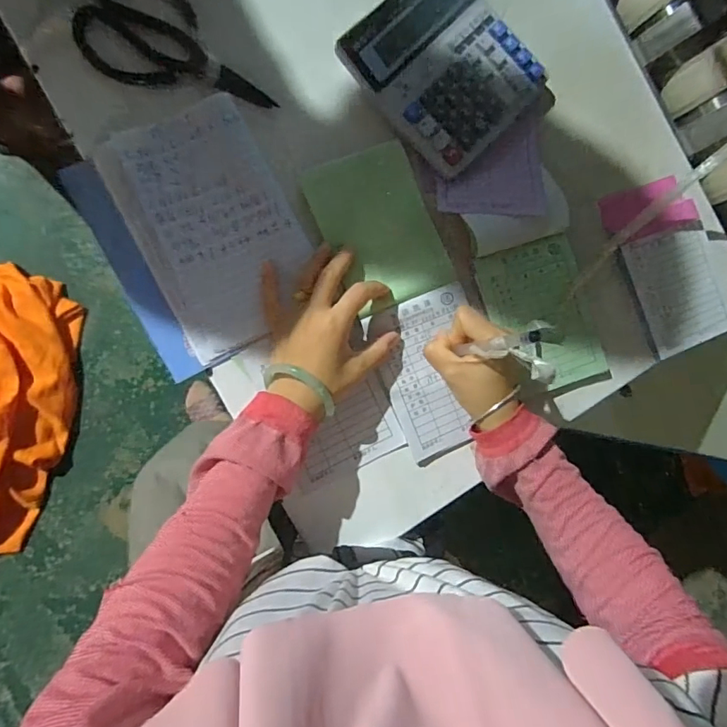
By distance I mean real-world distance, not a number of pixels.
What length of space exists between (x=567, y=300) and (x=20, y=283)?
1.216 metres

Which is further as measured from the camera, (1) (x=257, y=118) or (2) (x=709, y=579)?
(2) (x=709, y=579)

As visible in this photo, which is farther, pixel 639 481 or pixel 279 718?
pixel 639 481

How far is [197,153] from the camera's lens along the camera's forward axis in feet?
1.380

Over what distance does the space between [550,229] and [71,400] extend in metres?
1.156

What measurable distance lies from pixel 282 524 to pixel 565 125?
498mm

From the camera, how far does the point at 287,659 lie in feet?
0.720

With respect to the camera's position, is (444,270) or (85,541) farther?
(85,541)

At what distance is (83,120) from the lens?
401 millimetres

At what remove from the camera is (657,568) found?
381 mm

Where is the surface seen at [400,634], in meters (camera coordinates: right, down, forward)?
(0.019, 0.136, 0.247)

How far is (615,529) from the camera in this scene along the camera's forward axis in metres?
0.396

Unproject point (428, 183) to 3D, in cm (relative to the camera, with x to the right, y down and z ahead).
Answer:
(6.3, -17.5, 45.0)

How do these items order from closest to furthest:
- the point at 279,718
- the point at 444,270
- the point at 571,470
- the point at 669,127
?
the point at 279,718, the point at 571,470, the point at 444,270, the point at 669,127

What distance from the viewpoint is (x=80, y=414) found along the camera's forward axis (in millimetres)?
1195

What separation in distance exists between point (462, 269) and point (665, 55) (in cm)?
34.3

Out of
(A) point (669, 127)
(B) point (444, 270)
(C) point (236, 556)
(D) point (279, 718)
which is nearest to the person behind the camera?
(D) point (279, 718)

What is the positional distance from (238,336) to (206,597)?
0.206 metres

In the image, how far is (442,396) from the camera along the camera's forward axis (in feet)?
1.489

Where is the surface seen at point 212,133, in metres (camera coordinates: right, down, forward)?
(-0.135, -0.208, 0.422)

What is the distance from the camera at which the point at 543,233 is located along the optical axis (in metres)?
0.459

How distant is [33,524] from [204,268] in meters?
1.090

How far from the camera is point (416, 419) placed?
0.452 metres
